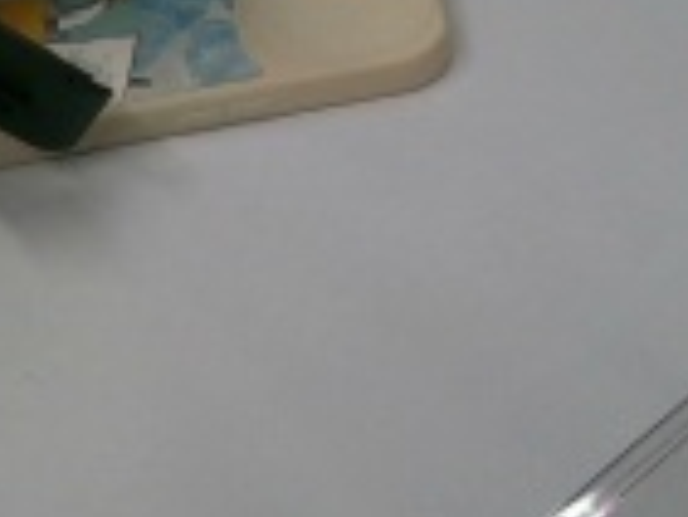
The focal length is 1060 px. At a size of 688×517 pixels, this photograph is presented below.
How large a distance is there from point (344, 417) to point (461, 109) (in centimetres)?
10.2

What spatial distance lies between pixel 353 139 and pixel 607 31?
0.079 meters

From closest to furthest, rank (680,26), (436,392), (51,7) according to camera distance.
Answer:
(436,392), (680,26), (51,7)

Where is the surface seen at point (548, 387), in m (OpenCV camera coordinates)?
(0.042, 0.027, 0.220)

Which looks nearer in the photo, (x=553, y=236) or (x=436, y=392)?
(x=436, y=392)

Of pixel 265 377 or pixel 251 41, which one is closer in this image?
pixel 265 377

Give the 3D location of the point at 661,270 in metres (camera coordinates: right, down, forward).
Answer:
(0.070, 0.003, 0.236)

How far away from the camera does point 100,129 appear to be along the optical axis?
29.8 centimetres

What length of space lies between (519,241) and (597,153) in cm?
3.5

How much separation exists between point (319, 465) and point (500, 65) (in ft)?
0.442

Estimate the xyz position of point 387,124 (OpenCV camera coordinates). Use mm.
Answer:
(12, -36, 288)

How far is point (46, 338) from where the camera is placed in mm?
254

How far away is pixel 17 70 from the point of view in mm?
262

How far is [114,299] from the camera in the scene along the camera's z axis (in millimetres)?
259

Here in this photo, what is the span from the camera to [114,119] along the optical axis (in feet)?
0.971

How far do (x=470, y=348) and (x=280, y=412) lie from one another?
0.043 metres

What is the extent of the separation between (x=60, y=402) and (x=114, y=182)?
75 millimetres

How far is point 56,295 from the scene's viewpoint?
264 millimetres

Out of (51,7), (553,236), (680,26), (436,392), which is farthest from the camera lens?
(51,7)

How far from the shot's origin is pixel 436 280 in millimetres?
245

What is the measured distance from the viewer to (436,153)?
0.277m

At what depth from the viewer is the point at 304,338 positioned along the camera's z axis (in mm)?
240
